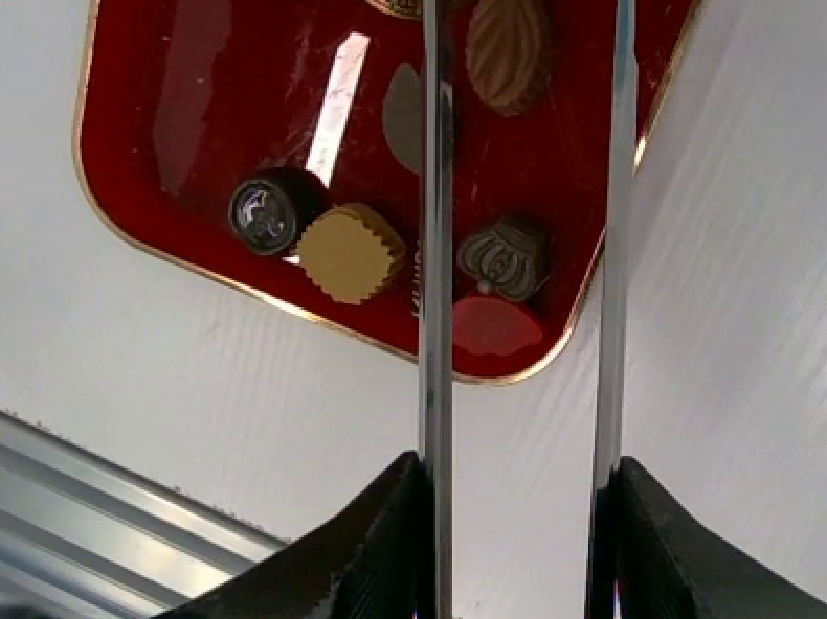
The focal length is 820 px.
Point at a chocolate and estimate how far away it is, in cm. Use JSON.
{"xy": [509, 40], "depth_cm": 22.2}
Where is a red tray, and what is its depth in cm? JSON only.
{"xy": [206, 65], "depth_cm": 25.5}
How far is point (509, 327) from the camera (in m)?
0.249
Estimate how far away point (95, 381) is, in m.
0.302
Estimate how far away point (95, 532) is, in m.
0.323
